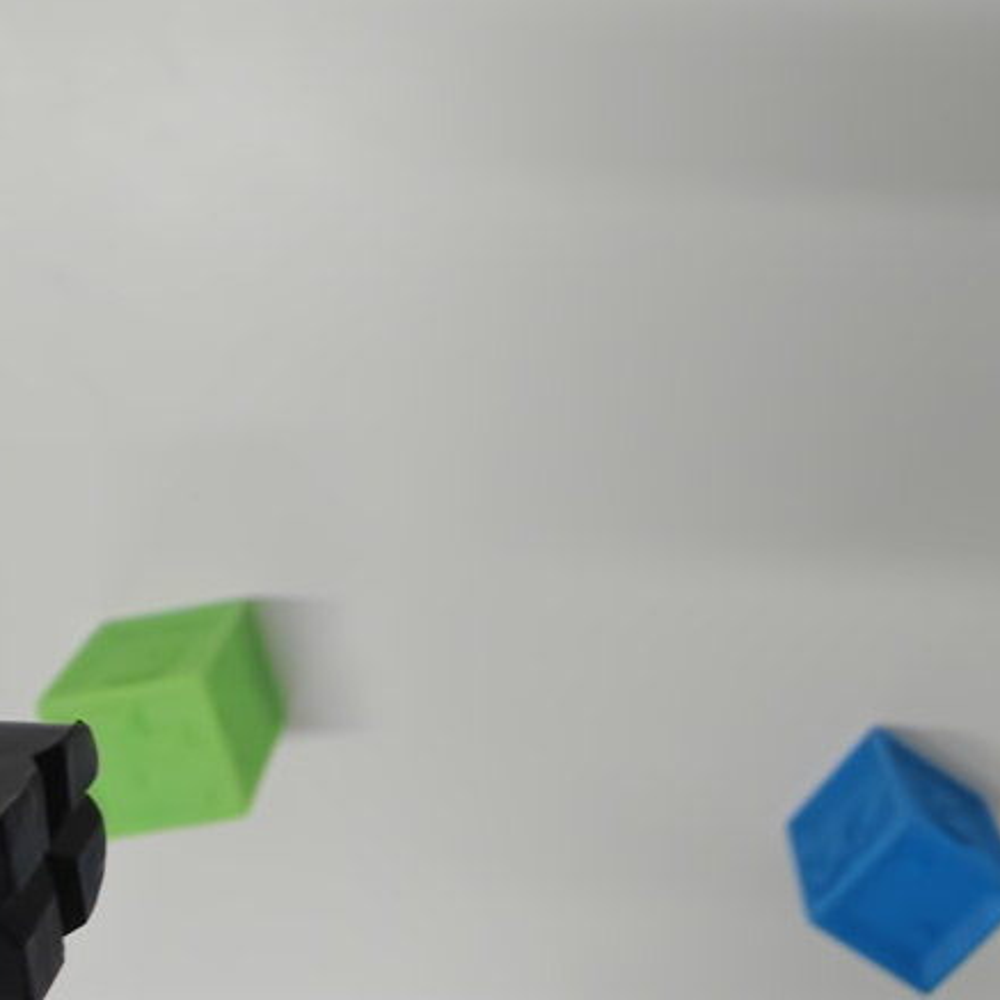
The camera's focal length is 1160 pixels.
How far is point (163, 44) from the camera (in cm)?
35.9
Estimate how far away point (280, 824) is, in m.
0.451
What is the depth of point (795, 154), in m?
0.369
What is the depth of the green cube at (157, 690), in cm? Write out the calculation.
True size ≈ 7.4 cm
Edge pixels: (145, 616), (181, 826)
Apparent size = √((181 − 145)² + (826 − 616)²) = 213 px
Depth = focal length × true size ÷ apparent size = 1160 × 7.4 ÷ 213 = 40.3 cm
